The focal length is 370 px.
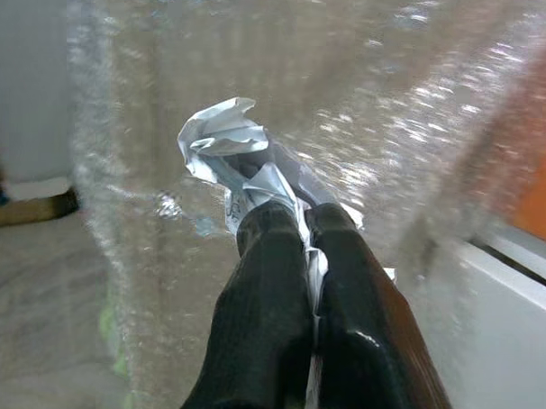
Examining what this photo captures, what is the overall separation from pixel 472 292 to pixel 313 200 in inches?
8.89

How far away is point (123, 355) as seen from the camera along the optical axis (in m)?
0.195

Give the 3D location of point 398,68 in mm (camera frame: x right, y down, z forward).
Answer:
(55, -60, 160)

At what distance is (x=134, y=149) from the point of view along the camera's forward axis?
0.448 feet

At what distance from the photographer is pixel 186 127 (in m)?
0.113

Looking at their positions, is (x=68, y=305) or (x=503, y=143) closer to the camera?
(x=503, y=143)

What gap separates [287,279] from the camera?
6.2cm

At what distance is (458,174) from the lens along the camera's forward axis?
0.186 m

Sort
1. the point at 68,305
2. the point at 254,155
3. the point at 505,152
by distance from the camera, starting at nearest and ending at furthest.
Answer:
the point at 254,155, the point at 505,152, the point at 68,305

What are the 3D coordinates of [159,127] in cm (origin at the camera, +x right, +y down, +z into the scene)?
(-4.2, -2.8, 13.3)

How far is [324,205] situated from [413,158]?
98mm

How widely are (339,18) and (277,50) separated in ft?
0.094

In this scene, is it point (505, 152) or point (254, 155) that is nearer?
point (254, 155)

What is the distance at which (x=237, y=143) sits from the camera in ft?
0.360

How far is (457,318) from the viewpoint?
0.913 feet

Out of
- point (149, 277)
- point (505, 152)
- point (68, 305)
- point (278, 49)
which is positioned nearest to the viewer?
point (278, 49)

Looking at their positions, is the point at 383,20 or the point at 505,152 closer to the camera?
the point at 383,20

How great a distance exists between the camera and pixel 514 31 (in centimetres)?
17.0

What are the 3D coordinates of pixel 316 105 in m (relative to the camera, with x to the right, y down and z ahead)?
(0.018, -0.042, 0.154)

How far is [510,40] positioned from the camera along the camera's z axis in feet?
0.561

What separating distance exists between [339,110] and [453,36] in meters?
0.063

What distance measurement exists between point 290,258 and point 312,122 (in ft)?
0.334

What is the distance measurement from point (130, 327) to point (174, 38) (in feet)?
0.453
